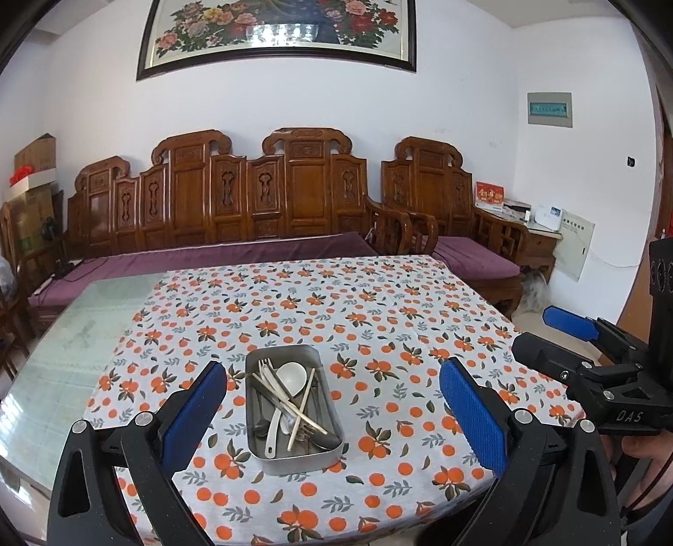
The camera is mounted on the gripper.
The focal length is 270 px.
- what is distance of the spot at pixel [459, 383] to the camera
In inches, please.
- Looks like 3.6 in.
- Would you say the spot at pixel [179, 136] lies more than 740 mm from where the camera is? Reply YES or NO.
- YES
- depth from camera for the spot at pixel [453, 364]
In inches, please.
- Looks like 4.0 in.
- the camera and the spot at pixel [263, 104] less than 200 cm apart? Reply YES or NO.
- YES
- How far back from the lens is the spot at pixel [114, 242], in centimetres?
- The camera is 126.4 cm from the spot at pixel [114, 242].
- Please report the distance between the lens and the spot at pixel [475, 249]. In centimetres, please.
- Its depth is about 145.0 cm.
